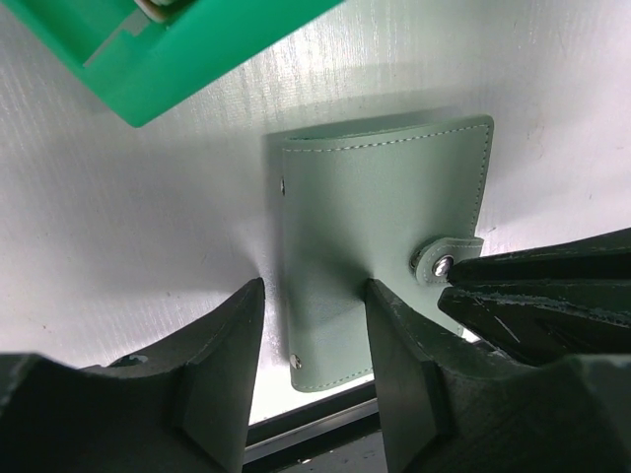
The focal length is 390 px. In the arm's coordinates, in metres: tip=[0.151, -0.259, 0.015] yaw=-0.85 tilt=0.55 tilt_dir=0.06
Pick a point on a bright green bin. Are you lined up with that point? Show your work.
Bright green bin: pixel (150, 64)
Going straight down, the gripper lands at: (308, 290)
Offset right in the picture ≈ -0.043 m
Offset up in the picture ≈ 0.080 m
Picture right, in the arm's axes = (cos(yaw), sin(yaw)) = (cos(-0.85), sin(-0.85)) = (0.660, -0.751)
Picture up, in the arm's axes = (-sin(yaw), cos(yaw)) = (0.751, 0.660)
Move = offset right · picture right + offset up · picture up = -0.043 · (0.660, -0.751) + 0.080 · (0.751, 0.660) = (0.032, 0.085) m
Goal = tip + move = (0.151, -0.259) + (0.032, 0.085) = (0.183, -0.174) m
Length of the move = √(0.032² + 0.085²) = 0.091 m
Lined up (within 0.02 m)? 0.091 ≥ 0.02, so no
